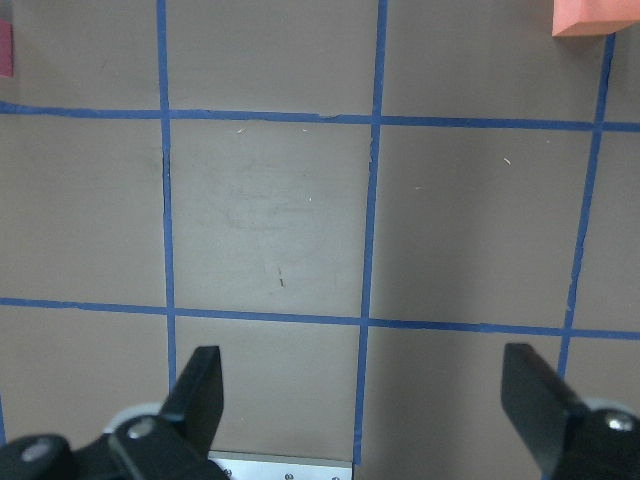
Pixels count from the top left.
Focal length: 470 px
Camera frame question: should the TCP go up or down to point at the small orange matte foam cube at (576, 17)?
Up
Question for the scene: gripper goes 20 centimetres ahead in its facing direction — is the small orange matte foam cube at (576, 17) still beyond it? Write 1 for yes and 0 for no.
1
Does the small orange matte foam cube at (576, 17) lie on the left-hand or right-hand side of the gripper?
Right
